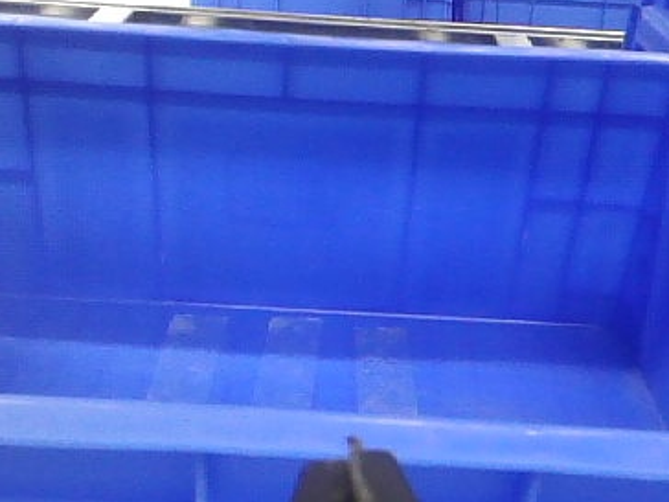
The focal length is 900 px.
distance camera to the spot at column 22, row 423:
179 mm.
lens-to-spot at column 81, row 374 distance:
435 mm.
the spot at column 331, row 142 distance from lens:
451 mm.
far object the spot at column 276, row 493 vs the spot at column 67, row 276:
The spot at column 67, row 276.
